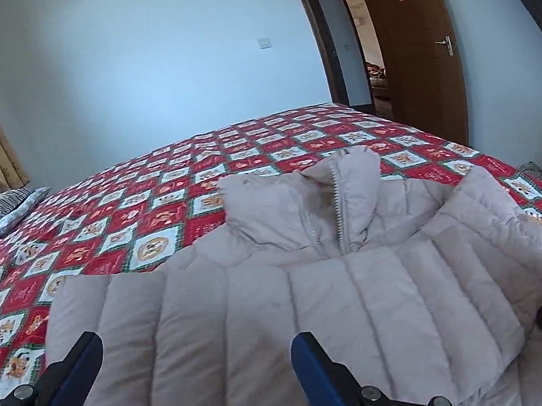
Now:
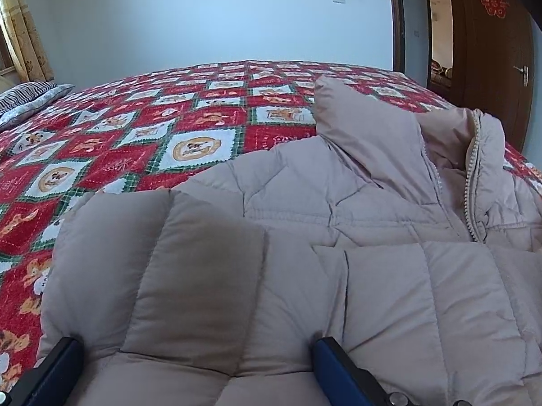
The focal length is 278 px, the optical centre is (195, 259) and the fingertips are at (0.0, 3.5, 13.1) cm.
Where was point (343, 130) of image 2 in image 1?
[236, 217]
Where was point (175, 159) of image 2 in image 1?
[139, 259]
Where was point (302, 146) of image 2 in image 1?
[216, 233]
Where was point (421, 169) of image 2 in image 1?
[292, 226]
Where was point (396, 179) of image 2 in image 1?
[274, 240]
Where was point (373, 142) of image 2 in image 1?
[255, 219]
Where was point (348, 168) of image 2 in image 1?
[243, 241]
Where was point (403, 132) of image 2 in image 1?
[276, 203]
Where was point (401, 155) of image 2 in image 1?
[275, 222]
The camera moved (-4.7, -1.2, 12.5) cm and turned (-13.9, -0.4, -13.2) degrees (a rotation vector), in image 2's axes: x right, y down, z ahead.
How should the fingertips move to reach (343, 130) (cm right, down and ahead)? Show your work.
Match in image 1: (236, 217)
Lens distortion: too large to triangulate
Depth by eye ≈ 17.8 cm
Right of the camera ≈ 11.6 cm
Down from the camera ≈ -10.1 cm
Offset = (right, down, depth) − fingertips = (11.6, -10.1, 17.8) − (0.0, 3.5, 13.1) = (11.6, -13.6, 4.7) cm
Between the fingers? no
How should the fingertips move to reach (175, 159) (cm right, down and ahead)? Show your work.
Match in image 1: (139, 259)
Lens distortion: small
Corrected for the turn = (139, 259) rotated by (13.9, 0.4, 13.2) degrees = (149, 178)
Disparity in x = 149 − 175 = -26 px
Pixels from centre = 149 − 195 = -46 px
Depth = (focal length × move right − pixels from centre × move ahead) ÷ disparity = (278 × (-4.7) − (-46) × 12.5) ÷ (-26) = (-1306.6 − (-575)) ÷ (-26) = -731.6 ÷ (-26) = 28.1 cm
Right of the camera ≈ -2.2 cm
Down from the camera ≈ -10.6 cm
Offset = (right, down, depth) − fingertips = (-2.2, -10.6, 28.1) − (0.0, 3.5, 13.1) = (-2.2, -14.1, 15.0) cm
Between the fingers? no
